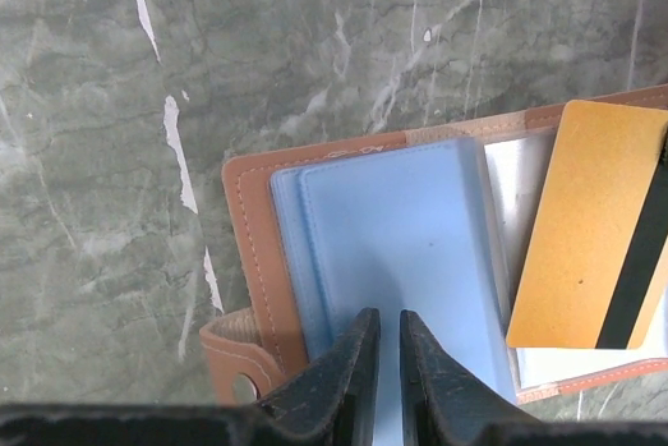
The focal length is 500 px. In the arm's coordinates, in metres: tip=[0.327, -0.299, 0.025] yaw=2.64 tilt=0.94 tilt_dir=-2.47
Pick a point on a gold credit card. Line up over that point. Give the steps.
Gold credit card: pixel (598, 243)
Where the gripper would land: (389, 319)
Offset right in the image ≈ 0.065 m
Offset up in the image ≈ 0.023 m
Image right, in the arm's axes = (cos(yaw), sin(yaw)) = (cos(2.64), sin(2.64)) = (-0.877, 0.481)
Image up, in the arm's axes = (-sin(yaw), cos(yaw)) = (-0.481, -0.877)
Move = offset right × image right + offset up × image up = 0.065 × (-0.877, 0.481) + 0.023 × (-0.481, -0.877) = (-0.068, 0.011) m
Goal = tip + move = (0.327, -0.299) + (-0.068, 0.011) = (0.259, -0.288) m
Distance to move = √((-0.068)² + 0.011²) = 0.069 m
Lined up to begin with (within 0.02 m)? 0.069 ≥ 0.02, so no
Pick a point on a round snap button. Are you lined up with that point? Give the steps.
Round snap button: pixel (244, 386)
Where the gripper would land: (389, 319)
Offset right in the image ≈ -0.042 m
Offset up in the image ≈ -0.017 m
Image right, in the arm's axes = (cos(yaw), sin(yaw)) = (cos(2.64), sin(2.64)) = (-0.877, 0.481)
Image up, in the arm's axes = (-sin(yaw), cos(yaw)) = (-0.481, -0.877)
Move = offset right × image right + offset up × image up = -0.042 × (-0.877, 0.481) + (-0.017) × (-0.481, -0.877) = (0.045, -0.005) m
Goal = tip + move = (0.327, -0.299) + (0.045, -0.005) = (0.372, -0.304) m
Distance to move = √(0.045² + (-0.005)²) = 0.045 m
Lined up (within 0.02 m)? 0.045 ≥ 0.02, so no
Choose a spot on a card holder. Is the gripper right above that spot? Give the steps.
Card holder: pixel (304, 179)
Where the gripper would land: (389, 319)
Offset right in the image ≈ -0.026 m
Offset up in the image ≈ 0.042 m
Image right, in the arm's axes = (cos(yaw), sin(yaw)) = (cos(2.64), sin(2.64)) = (-0.877, 0.481)
Image up, in the arm's axes = (-sin(yaw), cos(yaw)) = (-0.481, -0.877)
Move = offset right × image right + offset up × image up = -0.026 × (-0.877, 0.481) + 0.042 × (-0.481, -0.877) = (0.003, -0.049) m
Goal = tip + move = (0.327, -0.299) + (0.003, -0.049) = (0.330, -0.348) m
Distance to move = √(0.003² + (-0.049)²) = 0.049 m
Lined up (within 0.02 m)? 0.049 ≥ 0.02, so no
